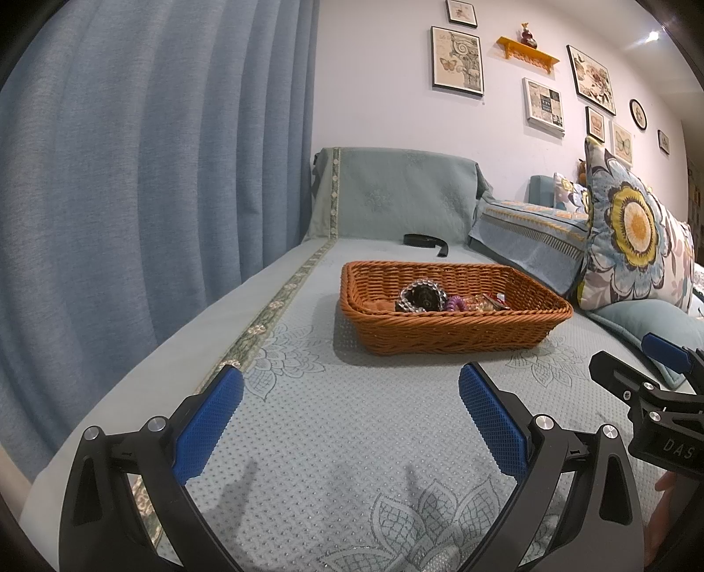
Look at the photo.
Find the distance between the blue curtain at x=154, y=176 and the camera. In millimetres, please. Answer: 345mm
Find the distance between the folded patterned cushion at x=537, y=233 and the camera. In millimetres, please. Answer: 658mm
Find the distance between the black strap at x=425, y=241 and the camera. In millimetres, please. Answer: 1064mm
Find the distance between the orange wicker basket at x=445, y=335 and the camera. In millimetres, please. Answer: 266mm
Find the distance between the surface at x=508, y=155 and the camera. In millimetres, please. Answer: 1193mm
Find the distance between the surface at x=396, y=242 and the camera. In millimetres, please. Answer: 1100mm
